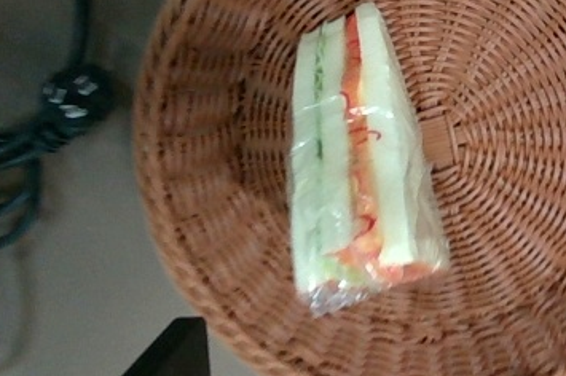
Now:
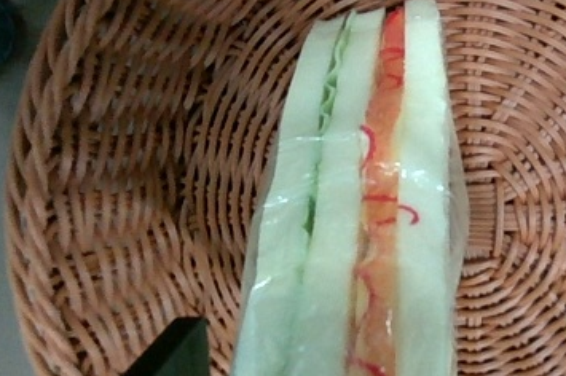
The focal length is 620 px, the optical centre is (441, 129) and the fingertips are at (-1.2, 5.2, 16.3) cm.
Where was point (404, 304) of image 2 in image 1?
[378, 180]
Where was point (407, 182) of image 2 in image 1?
[371, 117]
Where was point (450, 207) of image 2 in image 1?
[400, 127]
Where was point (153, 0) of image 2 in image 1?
[198, 46]
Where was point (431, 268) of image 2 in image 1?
[391, 159]
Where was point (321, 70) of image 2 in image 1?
[311, 65]
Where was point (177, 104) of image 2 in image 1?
[227, 110]
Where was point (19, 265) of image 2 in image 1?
[156, 229]
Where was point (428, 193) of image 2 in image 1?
[383, 120]
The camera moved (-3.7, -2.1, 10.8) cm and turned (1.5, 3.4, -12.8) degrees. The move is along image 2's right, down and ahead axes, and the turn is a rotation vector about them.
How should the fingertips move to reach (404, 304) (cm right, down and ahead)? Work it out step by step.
In image 1: (378, 180)
Lens distortion: small
Corrected for the turn = (378, 180) rotated by (-1.5, -3.4, 12.8) degrees = (329, 177)
Disparity in y = 177 - 304 = -127 px
Pixels from centre = 177 - 129 = 48 px
Depth = (focal length * move down - pixels from centre * move ahead) / disparity = (620 * (-2.1) - 48 * 10.8) / (-127) = (-1302 - 518.4) / (-127) = -1820.4 / (-127) = 14.3 cm
Right of the camera = (x - centre x) * depth / focal length = (404 - 441) * 14.3 / 620 = -0.9 cm
Down from the camera = (y - centre y) * depth / focal length = (304 - 129) * 14.3 / 620 = 4.0 cm
From the fingertips = (right, down, depth) - fingertips = (-0.9, 4.0, 14.3) - (-1.2, 5.2, 16.3) = (0.3, -1.2, -2.0) cm
Between the fingers? maybe
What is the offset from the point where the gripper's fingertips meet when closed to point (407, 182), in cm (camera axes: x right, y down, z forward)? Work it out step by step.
In image 1: (371, 117)
Lens distortion: small
Corrected for the turn = (371, 117) rotated by (-1.5, -3.4, 12.8) degrees = (336, 114)
Disparity in x = 336 - 407 = -71 px
Pixels from centre = 336 - 441 = -105 px
Depth = (focal length * move right - pixels from centre * move ahead) / disparity = (620 * (-3.7) - (-105) * 10.8) / (-71) = (-2294 - (-1134)) / (-71) = -1160 / (-71) = 16.3 cm
Right of the camera = (x - centre x) * depth / focal length = (407 - 441) * 16.3 / 620 = -0.9 cm
Down from the camera = (y - centre y) * depth / focal length = (182 - 129) * 16.3 / 620 = 1.4 cm
From the fingertips = (right, down, depth) - fingertips = (-0.9, 1.4, 16.3) - (-1.2, 5.2, 16.3) = (0.3, -3.8, 0.0) cm
Between the fingers? no
